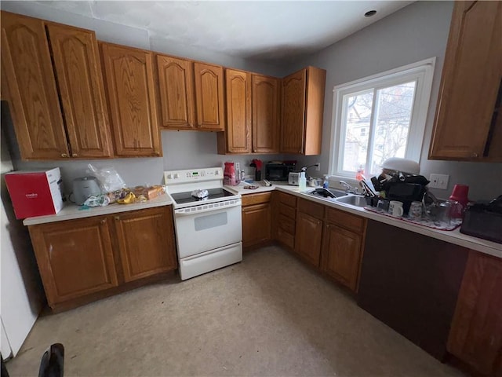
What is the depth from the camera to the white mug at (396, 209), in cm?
158.9
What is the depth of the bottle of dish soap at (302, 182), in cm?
257.4
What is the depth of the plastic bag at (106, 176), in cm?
211.1
